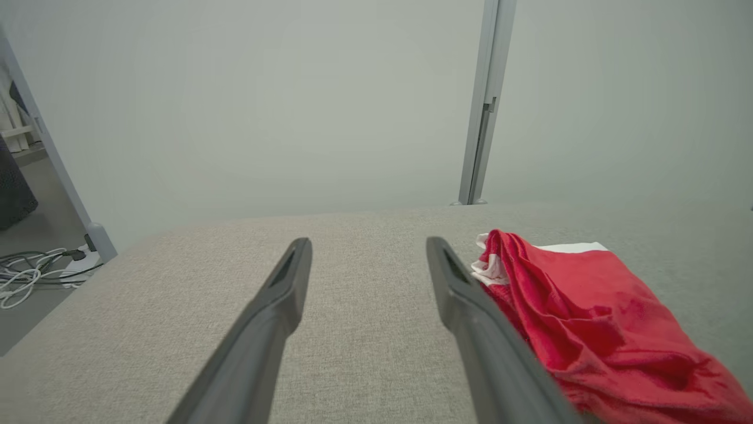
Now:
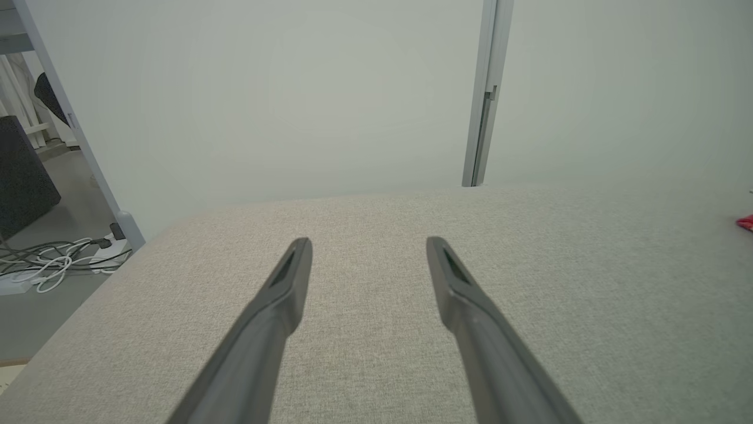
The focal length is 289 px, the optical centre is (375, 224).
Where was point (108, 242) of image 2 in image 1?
[82, 254]
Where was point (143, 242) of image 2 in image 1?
[115, 255]
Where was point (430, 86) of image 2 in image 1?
[426, 97]
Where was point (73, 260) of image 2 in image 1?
[42, 273]
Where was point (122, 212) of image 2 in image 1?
[93, 223]
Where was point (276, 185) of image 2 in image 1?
[260, 198]
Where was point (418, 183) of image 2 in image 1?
[412, 198]
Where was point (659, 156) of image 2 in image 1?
[661, 174]
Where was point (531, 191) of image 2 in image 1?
[536, 212]
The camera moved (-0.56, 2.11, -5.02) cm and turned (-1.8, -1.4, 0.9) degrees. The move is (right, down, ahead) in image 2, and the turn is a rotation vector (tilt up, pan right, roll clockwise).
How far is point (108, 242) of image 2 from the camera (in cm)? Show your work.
In image 1: (82, 254)
Lens distortion: too large to triangulate
Depth ≈ 108.0 cm
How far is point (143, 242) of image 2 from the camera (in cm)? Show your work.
In image 1: (115, 255)
Lens distortion: too large to triangulate
Depth ≈ 86.1 cm
